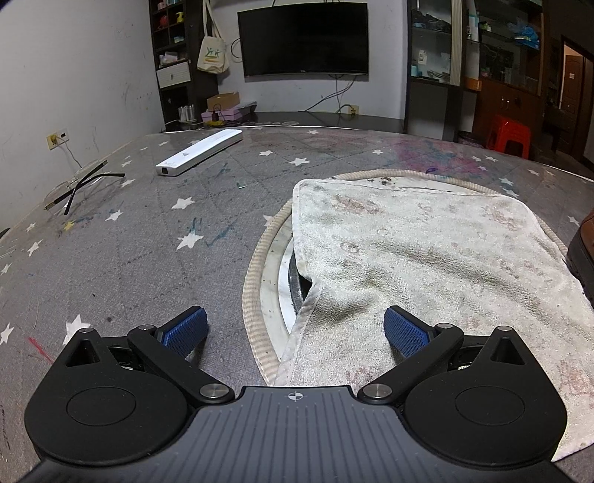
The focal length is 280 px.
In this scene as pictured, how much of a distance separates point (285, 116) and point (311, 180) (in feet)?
6.538

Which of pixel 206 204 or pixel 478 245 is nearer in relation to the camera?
pixel 478 245

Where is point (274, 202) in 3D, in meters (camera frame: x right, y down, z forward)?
(-0.020, -0.039, 0.257)

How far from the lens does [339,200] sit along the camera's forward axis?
256mm

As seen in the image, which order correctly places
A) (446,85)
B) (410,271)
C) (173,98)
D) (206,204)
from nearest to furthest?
(410,271)
(206,204)
(446,85)
(173,98)

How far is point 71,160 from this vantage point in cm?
127.3

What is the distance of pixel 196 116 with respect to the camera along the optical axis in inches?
81.03

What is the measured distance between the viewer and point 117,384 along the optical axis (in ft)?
0.175

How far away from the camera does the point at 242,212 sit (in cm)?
24.6

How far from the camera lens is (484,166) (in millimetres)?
330

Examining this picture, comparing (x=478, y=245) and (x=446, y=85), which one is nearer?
(x=478, y=245)

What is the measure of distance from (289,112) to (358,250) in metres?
2.270

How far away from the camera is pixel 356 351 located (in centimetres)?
13.5

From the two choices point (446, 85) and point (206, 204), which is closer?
point (206, 204)

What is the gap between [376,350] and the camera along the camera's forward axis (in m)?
0.134

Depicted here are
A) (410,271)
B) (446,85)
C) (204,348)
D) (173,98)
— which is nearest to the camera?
(204,348)

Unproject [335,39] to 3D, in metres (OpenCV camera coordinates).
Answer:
(0.297, -1.545, 1.668)

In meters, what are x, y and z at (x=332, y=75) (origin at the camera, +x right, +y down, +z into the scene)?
(0.292, -1.330, 1.888)

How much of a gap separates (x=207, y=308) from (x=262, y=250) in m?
0.062

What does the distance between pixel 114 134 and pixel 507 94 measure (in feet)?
10.007

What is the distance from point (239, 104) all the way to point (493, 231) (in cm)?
236.5

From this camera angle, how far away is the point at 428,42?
4.321ft

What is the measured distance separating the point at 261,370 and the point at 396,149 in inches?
13.87
